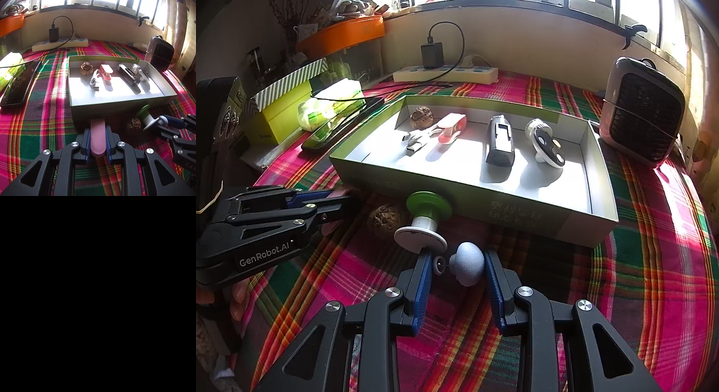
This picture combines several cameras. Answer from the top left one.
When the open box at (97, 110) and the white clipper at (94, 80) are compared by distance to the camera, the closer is the open box.
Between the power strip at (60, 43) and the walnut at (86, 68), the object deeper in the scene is the power strip.
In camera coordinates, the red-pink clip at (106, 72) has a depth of 19 centimetres.
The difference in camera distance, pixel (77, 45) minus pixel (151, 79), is 9 centimetres.
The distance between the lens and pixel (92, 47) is 36 centimetres.
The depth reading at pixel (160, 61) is 27 centimetres.
